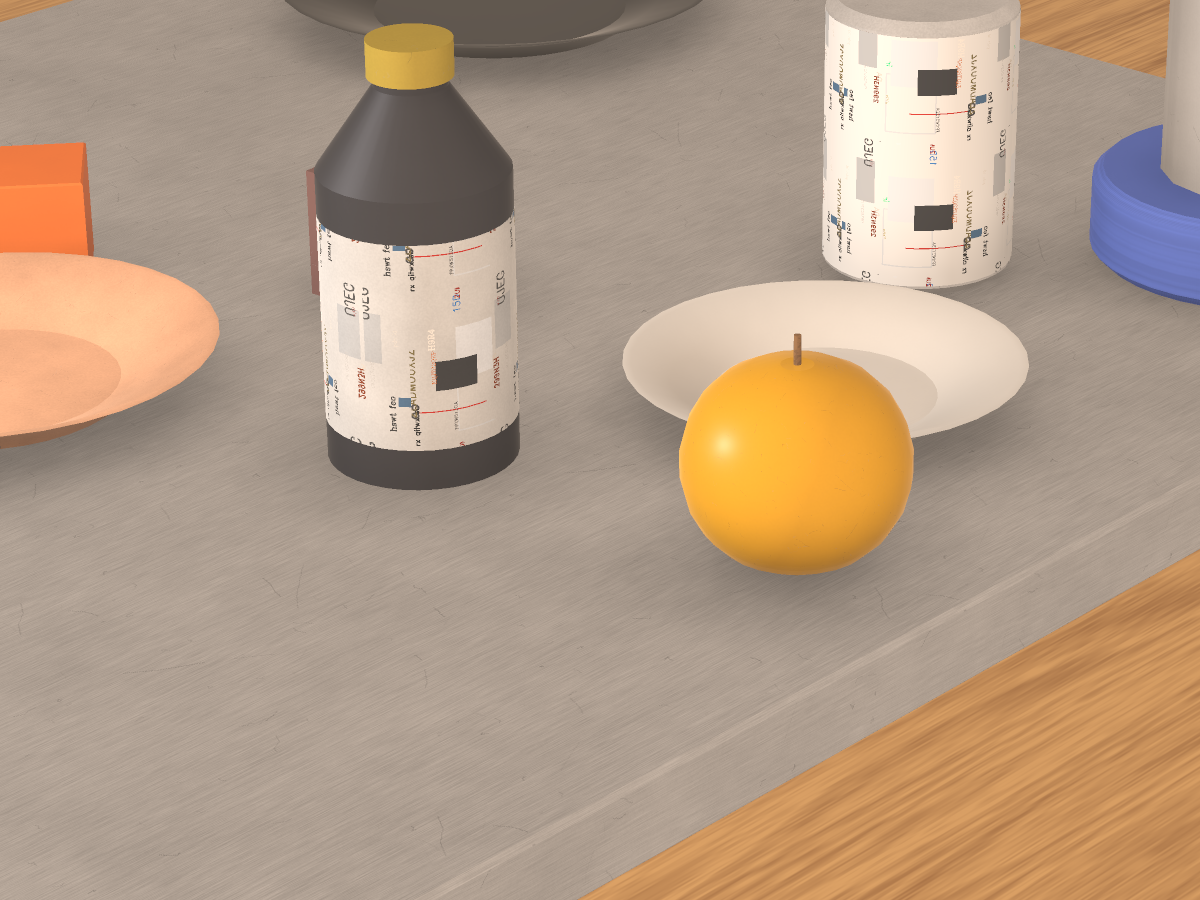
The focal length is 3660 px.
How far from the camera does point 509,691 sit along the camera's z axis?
113.1 cm

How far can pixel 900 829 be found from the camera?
261.3 centimetres

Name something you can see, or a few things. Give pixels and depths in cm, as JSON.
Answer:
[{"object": "plate", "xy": [849, 320], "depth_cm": 136.2}]

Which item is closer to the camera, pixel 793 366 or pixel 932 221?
pixel 793 366

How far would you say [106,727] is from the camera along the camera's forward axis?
1.114 m

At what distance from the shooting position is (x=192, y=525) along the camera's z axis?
123.8cm

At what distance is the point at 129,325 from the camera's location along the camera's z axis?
1.368 meters

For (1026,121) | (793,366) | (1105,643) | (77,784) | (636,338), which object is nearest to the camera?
(77,784)

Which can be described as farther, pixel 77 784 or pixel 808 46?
pixel 808 46

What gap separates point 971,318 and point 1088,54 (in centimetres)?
282.7

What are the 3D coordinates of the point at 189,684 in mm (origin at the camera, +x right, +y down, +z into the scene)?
(-127, 73, 1137)

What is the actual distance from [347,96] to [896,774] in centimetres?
117.8

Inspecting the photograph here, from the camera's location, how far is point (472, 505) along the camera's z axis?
4.097 ft

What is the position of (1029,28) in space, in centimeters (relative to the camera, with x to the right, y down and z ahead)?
(49.2, -48.3, 419.9)

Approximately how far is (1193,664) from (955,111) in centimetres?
151.7

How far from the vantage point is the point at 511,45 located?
1621 mm

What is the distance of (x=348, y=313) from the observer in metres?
1.241

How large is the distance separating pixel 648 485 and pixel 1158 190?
0.894 feet
